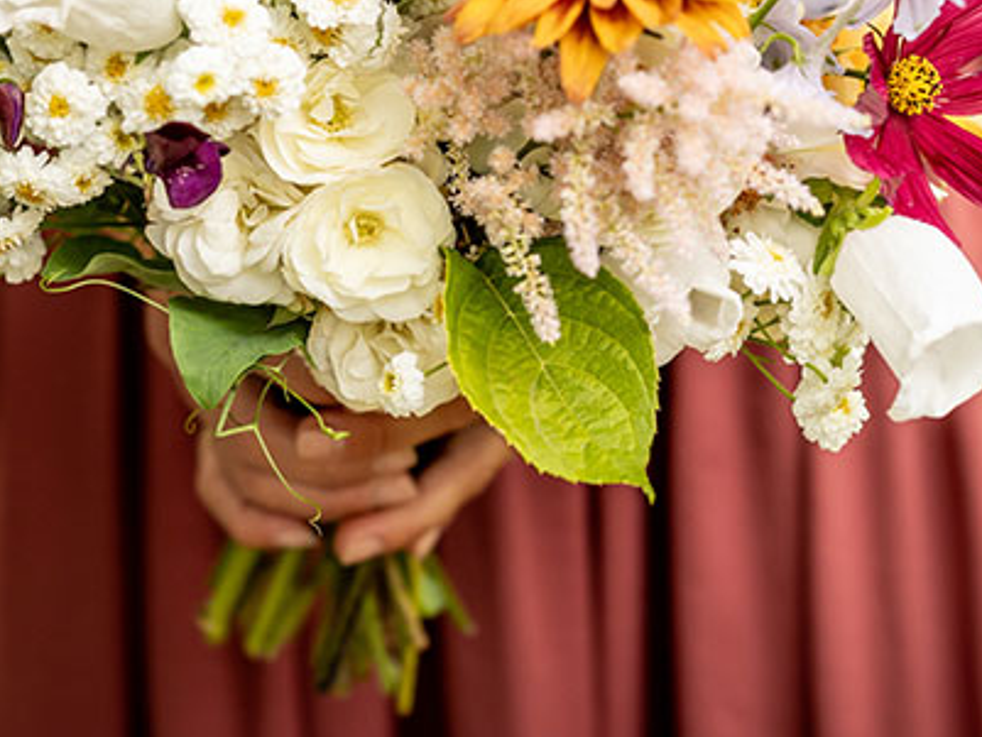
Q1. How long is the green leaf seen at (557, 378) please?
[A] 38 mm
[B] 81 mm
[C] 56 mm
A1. [B]

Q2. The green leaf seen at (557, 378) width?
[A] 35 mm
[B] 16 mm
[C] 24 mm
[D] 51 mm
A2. [D]

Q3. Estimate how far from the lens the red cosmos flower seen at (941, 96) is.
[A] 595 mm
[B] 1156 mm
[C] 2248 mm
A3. [A]

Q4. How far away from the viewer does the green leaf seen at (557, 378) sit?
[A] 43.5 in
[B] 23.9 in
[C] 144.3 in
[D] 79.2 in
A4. [B]

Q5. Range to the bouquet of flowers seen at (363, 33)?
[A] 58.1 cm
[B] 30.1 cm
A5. [A]

